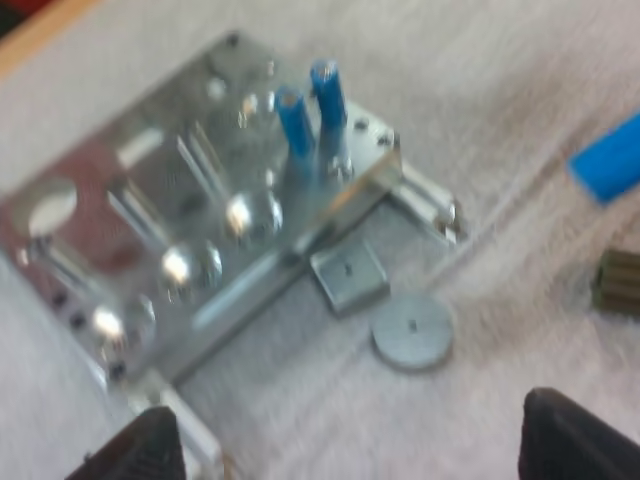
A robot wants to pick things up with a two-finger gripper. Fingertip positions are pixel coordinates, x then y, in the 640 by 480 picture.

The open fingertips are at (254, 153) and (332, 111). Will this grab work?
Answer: No

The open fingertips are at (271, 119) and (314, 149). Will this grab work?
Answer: Yes

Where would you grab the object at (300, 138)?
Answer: [[271, 107], [327, 152]]

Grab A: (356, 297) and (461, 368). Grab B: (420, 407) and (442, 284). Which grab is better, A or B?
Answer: B

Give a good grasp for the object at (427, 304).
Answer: [[359, 345], [469, 335]]

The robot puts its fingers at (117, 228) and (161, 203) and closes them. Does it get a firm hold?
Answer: Yes

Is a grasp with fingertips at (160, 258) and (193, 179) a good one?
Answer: No

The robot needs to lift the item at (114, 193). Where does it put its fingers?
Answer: [[111, 232], [163, 195]]

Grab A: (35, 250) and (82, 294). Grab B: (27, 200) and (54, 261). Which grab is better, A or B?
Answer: A

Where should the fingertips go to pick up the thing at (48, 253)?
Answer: [[41, 287], [89, 242]]

